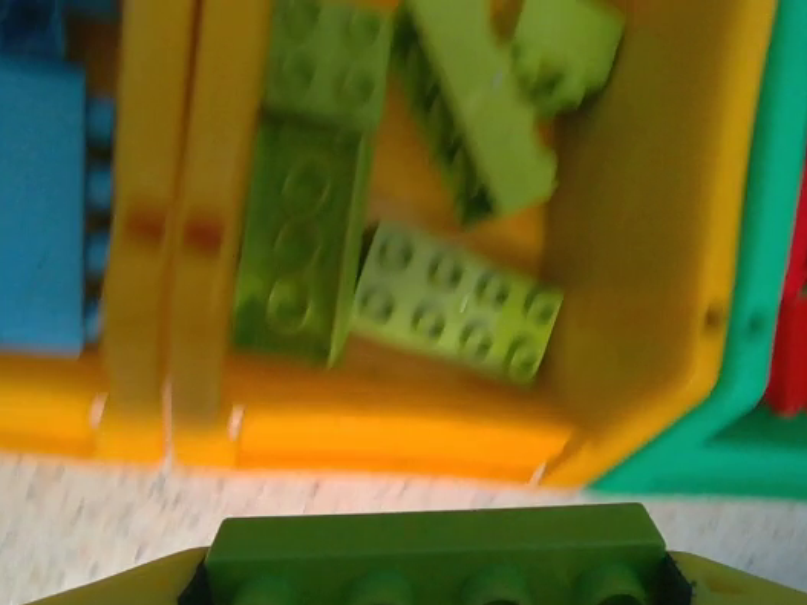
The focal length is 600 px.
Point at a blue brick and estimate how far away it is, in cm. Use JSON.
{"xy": [35, 98], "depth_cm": 13.1}
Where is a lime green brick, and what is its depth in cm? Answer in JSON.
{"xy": [470, 107], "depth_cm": 16.0}
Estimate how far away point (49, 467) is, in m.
0.17
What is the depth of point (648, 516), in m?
0.09
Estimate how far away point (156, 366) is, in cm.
11.2
